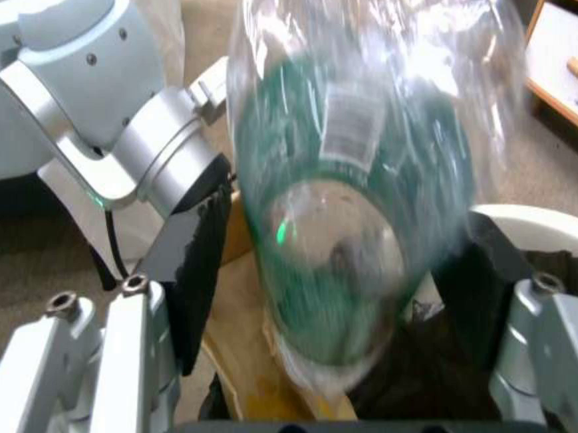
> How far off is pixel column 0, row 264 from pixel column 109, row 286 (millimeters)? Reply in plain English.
The straight-line distance between pixel column 109, row 286 and pixel column 0, row 264 is 271mm.
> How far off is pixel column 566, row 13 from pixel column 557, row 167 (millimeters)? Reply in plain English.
The straight-line distance between pixel column 557, row 167 and pixel column 566, row 13 is 380mm.
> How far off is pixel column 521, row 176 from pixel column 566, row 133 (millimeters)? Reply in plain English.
The straight-line distance between pixel column 566, row 133 and pixel column 521, row 176 is 393mm.
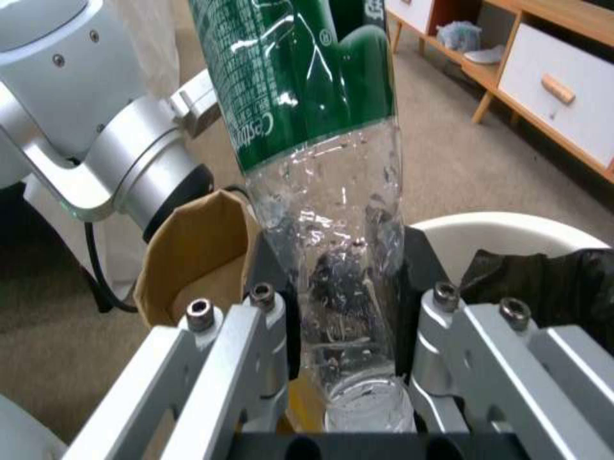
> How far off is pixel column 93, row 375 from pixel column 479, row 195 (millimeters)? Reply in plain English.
The straight-line distance between pixel column 479, row 195 and pixel column 93, row 375 is 1152mm.
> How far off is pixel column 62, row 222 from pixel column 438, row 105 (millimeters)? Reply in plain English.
The straight-line distance between pixel column 438, row 105 and pixel column 62, row 222 is 1514mm.
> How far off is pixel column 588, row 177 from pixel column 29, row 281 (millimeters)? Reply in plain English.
The straight-line distance between pixel column 29, row 281 and pixel column 588, row 177 is 1785mm.
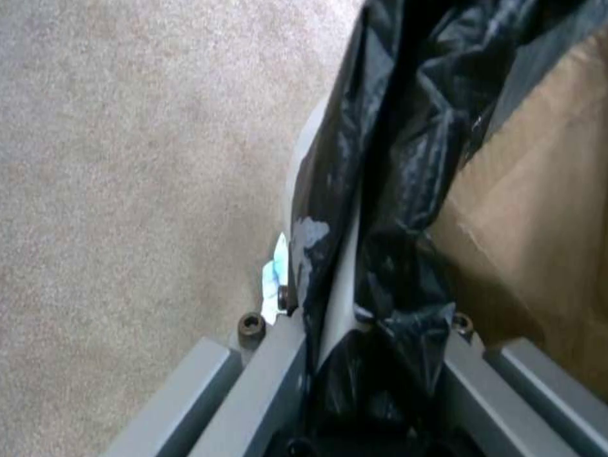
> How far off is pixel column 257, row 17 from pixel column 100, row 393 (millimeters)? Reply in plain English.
The straight-line distance between pixel column 100, row 393 and pixel column 257, row 17 is 453mm.
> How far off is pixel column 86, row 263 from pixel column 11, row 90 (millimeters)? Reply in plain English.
The straight-line distance between pixel column 11, row 90 and pixel column 86, row 263 is 133mm.
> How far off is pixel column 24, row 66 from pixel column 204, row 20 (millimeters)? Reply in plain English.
The straight-line distance between pixel column 204, row 20 and pixel column 24, row 66 is 218mm.
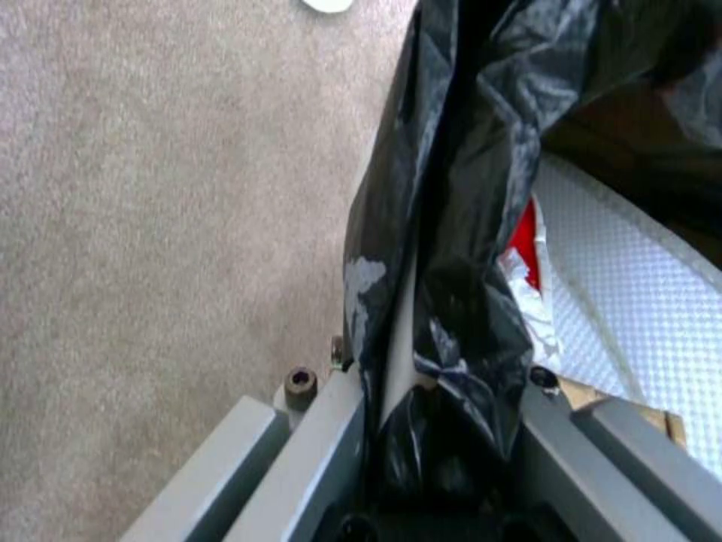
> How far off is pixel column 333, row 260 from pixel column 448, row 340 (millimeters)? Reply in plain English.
The straight-line distance between pixel column 448, row 340 and pixel column 333, row 260 is 337mm.
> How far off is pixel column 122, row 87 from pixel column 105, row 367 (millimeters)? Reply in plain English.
The straight-line distance between pixel column 105, row 367 and pixel column 122, row 87 is 157mm.
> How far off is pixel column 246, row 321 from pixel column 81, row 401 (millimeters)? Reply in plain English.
The straight-line distance between pixel column 81, row 401 and pixel column 246, row 321 is 129mm.
